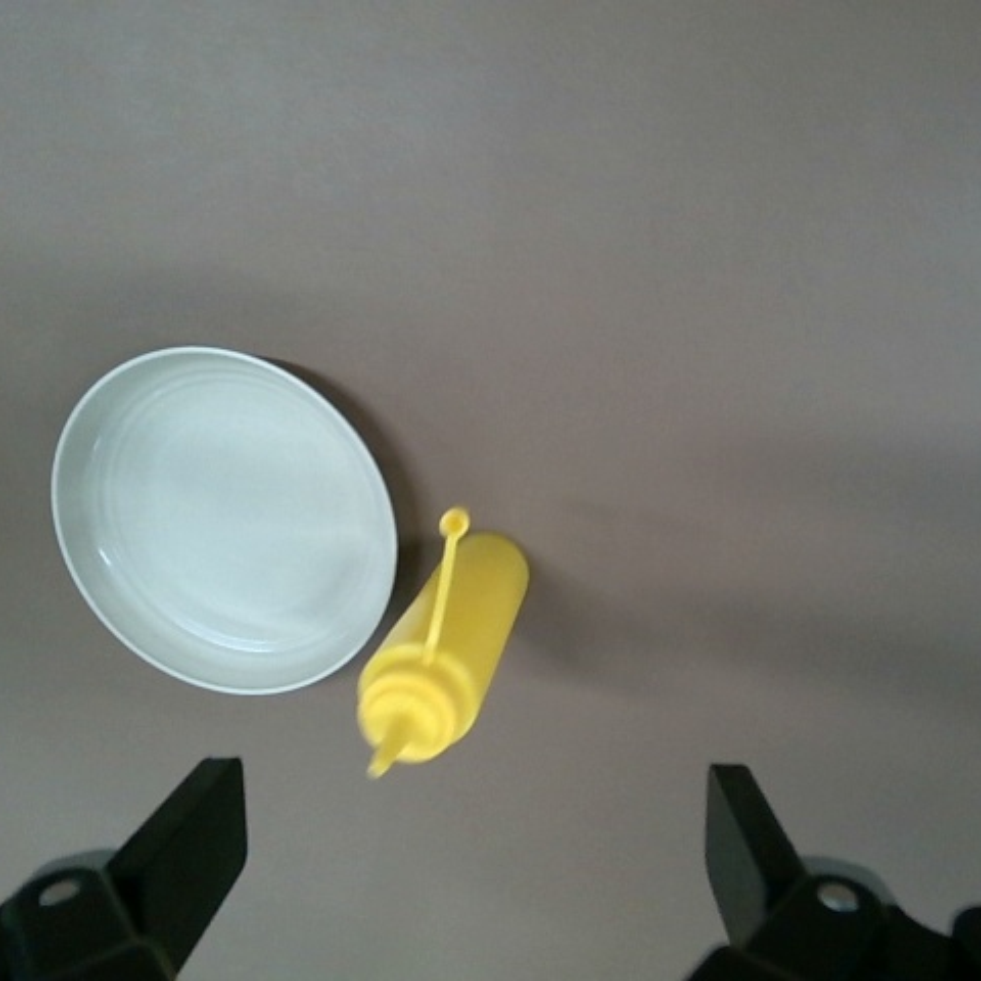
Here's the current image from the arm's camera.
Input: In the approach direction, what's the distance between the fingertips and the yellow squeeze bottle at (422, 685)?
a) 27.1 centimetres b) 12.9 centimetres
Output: b)
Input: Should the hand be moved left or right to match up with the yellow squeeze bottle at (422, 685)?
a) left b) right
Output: a)
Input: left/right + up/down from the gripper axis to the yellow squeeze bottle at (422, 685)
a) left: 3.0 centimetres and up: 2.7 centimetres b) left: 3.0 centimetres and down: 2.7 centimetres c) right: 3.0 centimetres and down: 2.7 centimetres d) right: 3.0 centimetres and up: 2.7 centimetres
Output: b)
